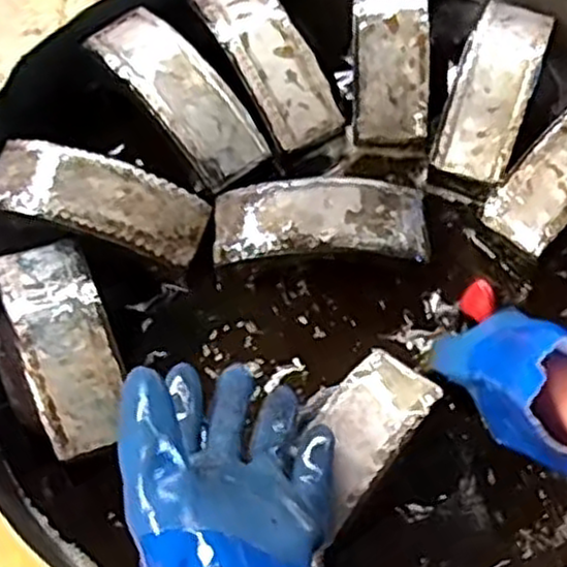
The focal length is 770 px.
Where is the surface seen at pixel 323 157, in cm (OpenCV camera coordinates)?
(3.5, -10.0, 64.8)

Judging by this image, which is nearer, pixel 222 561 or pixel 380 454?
pixel 222 561

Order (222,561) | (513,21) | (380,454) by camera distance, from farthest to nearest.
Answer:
1. (513,21)
2. (380,454)
3. (222,561)

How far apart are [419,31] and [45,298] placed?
0.352 metres

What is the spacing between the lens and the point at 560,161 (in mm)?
574

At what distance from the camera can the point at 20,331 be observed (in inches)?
21.32

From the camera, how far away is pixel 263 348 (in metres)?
0.594

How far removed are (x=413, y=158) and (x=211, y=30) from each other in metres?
0.187

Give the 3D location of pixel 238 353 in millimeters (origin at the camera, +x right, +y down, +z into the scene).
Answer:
(-33, 55, 594)

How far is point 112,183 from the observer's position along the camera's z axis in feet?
1.953

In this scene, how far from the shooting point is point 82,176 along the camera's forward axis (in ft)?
1.955

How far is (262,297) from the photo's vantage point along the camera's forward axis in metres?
0.611

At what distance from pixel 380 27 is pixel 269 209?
0.591 ft

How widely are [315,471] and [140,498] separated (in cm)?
12.2

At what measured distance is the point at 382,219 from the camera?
578 millimetres

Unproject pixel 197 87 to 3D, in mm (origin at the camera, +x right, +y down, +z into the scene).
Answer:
(-62, -146, 625)

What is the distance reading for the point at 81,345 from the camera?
1.768 ft

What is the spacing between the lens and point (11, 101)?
644 mm

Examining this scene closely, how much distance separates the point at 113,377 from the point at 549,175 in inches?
13.73

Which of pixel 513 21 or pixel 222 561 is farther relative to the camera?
pixel 513 21

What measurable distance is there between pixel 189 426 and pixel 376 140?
296 millimetres

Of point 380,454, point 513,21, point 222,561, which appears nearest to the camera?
point 222,561
